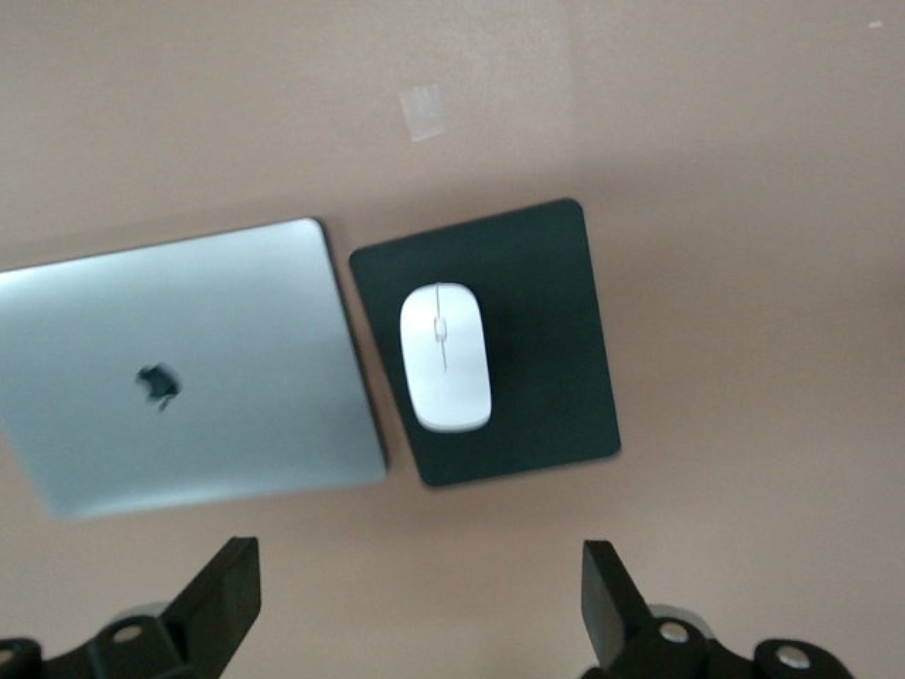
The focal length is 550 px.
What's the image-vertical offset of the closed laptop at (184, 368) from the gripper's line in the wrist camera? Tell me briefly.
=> 2.4 centimetres up relative to the gripper axis.
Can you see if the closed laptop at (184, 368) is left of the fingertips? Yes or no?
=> Yes.
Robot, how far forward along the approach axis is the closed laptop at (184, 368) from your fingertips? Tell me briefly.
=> Estimated 24.4 centimetres.
